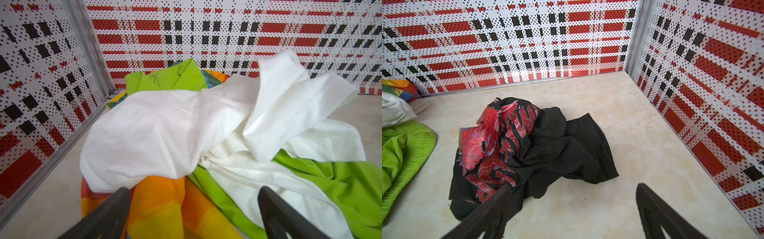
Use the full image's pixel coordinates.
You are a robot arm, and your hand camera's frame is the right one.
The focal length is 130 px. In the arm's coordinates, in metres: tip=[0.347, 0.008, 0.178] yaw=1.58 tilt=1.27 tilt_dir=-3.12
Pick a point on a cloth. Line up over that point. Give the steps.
Cloth: pixel (547, 153)
Going straight down, the gripper lands at: (577, 231)
Gap right in the picture: about -0.046 m
Gap up in the picture: about 0.085 m
Picture right, in the arm's axes = (cos(yaw), sin(yaw)) = (cos(1.58), sin(1.58)) = (-0.009, 1.000)
Picture up, in the arm's axes = (-sin(yaw), cos(yaw)) = (-1.000, -0.009)
Move = gap right * picture right + gap up * picture up = -0.046 * (-0.009, 1.000) + 0.085 * (-1.000, -0.009) = (-0.085, -0.047) m
Target = tip + move = (0.347, 0.008) + (-0.085, -0.047) = (0.262, -0.039) m
Distance to move = sqrt((-0.085)^2 + (-0.047)^2) = 0.097 m
Already lined up (within 0.02 m)? 0.097 >= 0.02, so no
